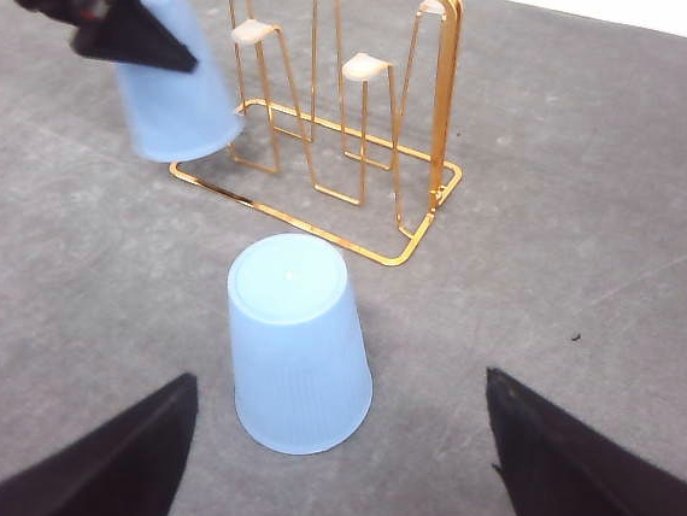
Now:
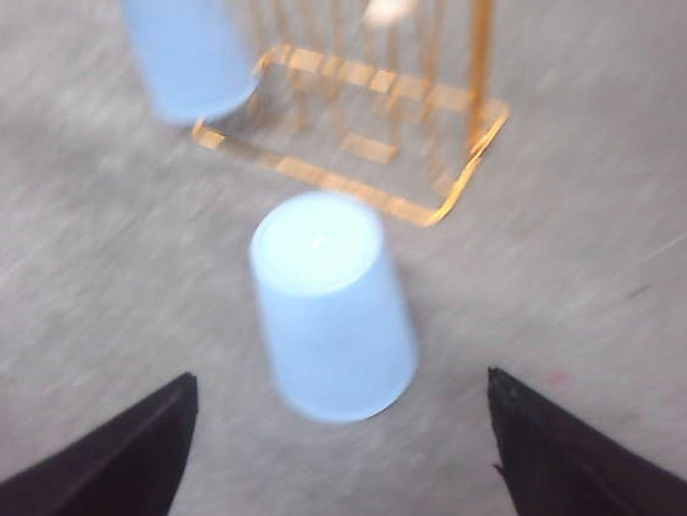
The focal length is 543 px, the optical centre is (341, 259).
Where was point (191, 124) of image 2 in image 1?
[167, 165]
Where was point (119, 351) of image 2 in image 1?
[83, 380]
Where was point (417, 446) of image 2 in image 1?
[371, 478]
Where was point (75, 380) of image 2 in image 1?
[36, 407]
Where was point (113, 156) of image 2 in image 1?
[88, 190]
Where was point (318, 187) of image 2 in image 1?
[287, 229]
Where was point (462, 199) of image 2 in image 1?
[420, 247]
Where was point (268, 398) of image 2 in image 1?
[229, 429]
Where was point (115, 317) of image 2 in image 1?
[80, 347]
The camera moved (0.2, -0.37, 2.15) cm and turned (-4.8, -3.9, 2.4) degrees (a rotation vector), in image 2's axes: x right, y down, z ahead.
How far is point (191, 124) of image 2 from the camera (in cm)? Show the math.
Same point in image 1: (167, 165)
Lens distortion: small
With the camera's turn undone = (167, 165) rotated by (4.8, 3.9, -2.4) degrees = (200, 126)
Disparity in x = 200 - 191 = 9 px, too small to triangulate
Estimated depth ≈ 46.0 cm
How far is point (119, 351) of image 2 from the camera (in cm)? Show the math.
Same point in image 1: (83, 380)
Lens distortion: small
With the camera's turn undone = (83, 380) rotated by (4.8, 3.9, -2.4) degrees = (135, 340)
Disparity in x = 135 - 119 = 16 px
Pixels from centre = 135 - 341 = -206 px
Depth = (focal length · move right - pixels from centre · move ahead) / disparity = (543 · 0.2 - (-206) · 2.15) / 16 = (108.6 - (-442.9)) / 16 = 551.5 / 16 = 34.5 cm
